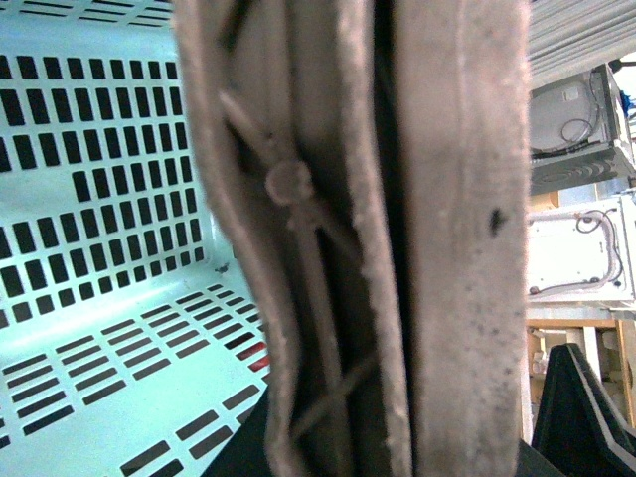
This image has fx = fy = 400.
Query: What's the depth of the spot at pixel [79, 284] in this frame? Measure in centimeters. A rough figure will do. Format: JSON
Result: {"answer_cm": 15}
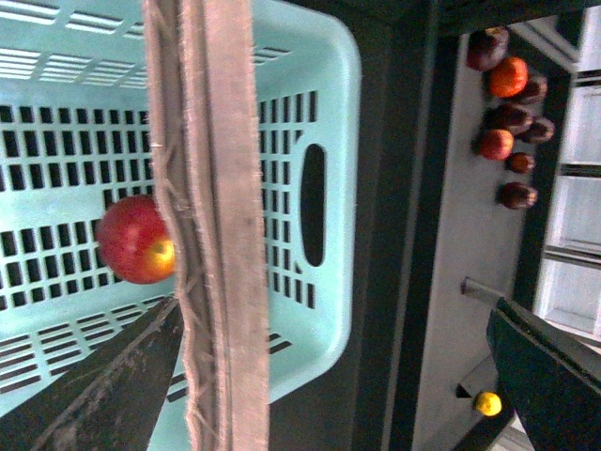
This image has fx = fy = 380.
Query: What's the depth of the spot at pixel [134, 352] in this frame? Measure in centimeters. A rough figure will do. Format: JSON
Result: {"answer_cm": 7}
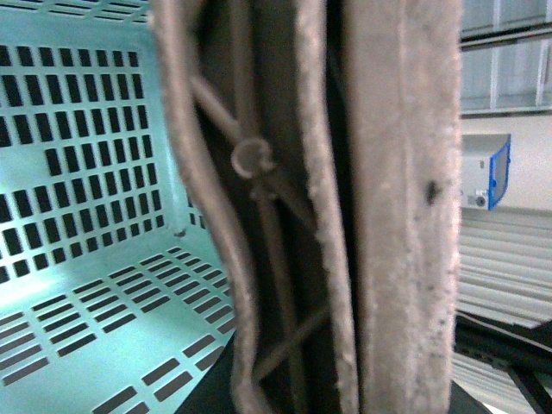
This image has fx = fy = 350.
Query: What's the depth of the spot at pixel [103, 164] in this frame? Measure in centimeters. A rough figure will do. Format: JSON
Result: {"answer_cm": 15}
